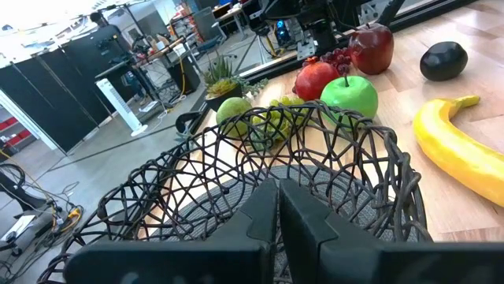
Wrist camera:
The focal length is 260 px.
**Would the yellow banana remain out ahead of the end effector after it moves 7 cm forward? Yes or no?**
Yes.

**How far apart are the jaw tips and the apple seen at (x=372, y=42), in cm? Roughly is fine.**
37

**Where does the yellow banana sit, left or right, with respect to the gripper?**
right

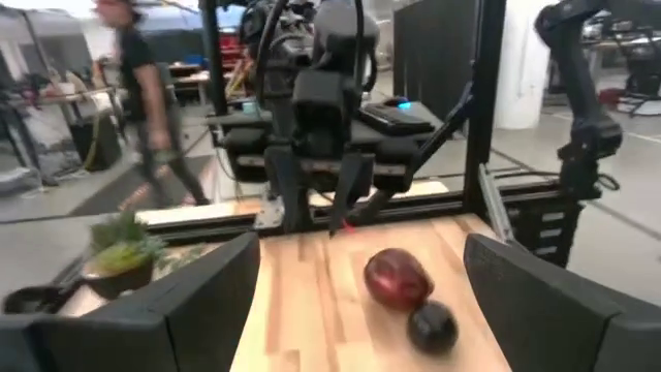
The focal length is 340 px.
**Would the dark red apple seen at (x=398, y=280) remain out ahead of the end effector after it moves 10 cm forward? Yes or no?**
Yes.

**How far apart are the jaw tips and the black fruit seen at (x=432, y=330), in cm? Roughly is fine.**
31

**Where does the dark red apple seen at (x=398, y=280) sit, left or right, with respect to the gripper?**
right

